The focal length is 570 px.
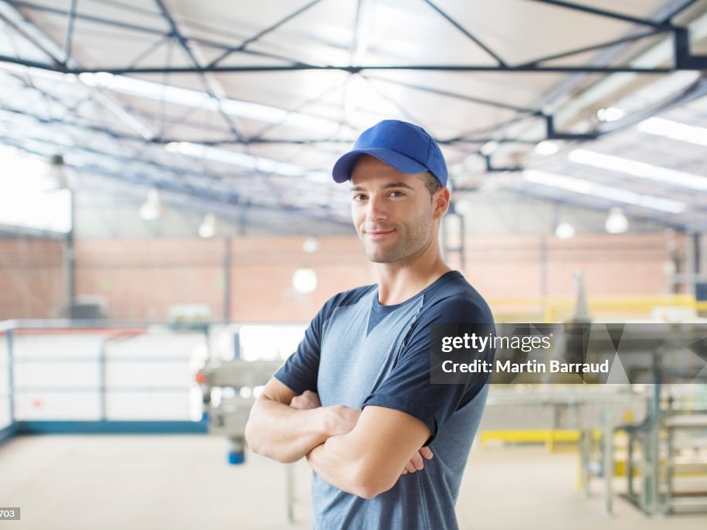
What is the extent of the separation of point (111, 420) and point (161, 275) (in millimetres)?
12871

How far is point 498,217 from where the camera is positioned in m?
18.5

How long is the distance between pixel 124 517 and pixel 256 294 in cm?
1463

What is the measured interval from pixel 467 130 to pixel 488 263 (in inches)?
456

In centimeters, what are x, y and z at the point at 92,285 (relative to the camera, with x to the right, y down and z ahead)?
(-845, 67, 1826)

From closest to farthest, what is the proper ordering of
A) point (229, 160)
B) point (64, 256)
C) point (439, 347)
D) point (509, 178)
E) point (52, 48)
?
point (439, 347) → point (52, 48) → point (509, 178) → point (229, 160) → point (64, 256)

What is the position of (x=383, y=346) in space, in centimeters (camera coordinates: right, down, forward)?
(7, 18, 122)

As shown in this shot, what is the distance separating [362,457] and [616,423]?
3.88 metres

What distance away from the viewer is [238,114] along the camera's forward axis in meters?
8.08

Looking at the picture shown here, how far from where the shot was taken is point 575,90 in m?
5.48

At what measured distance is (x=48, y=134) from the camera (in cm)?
1169

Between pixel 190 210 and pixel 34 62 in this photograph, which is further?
pixel 190 210

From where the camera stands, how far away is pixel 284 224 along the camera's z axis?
19.2 meters

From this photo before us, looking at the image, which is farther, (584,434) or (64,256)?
(64,256)

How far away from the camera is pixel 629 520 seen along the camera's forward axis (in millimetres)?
4336

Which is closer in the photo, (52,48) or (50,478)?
(50,478)

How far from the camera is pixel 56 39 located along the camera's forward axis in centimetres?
617

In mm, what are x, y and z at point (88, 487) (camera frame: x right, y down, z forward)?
(-2256, 1896, 4808)

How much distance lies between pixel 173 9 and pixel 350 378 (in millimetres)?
4520

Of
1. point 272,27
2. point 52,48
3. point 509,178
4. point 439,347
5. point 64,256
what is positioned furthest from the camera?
point 64,256

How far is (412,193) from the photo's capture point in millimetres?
1214

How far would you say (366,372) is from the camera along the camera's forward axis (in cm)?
124

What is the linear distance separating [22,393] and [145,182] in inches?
329
